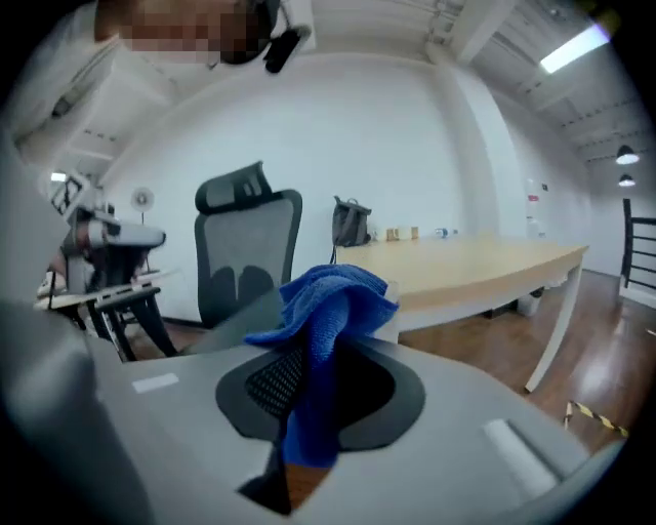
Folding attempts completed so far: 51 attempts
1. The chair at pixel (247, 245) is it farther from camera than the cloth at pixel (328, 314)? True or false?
True.
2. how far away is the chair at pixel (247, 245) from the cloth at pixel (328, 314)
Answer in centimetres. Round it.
50
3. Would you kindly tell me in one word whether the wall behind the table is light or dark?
Light
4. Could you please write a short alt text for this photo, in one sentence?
A wrist camera view of a bright office with a bright blue item in front of a mesh-backed seat and a wooden-topped table.
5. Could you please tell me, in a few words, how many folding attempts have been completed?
51 attempts
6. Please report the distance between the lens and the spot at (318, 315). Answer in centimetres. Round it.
9
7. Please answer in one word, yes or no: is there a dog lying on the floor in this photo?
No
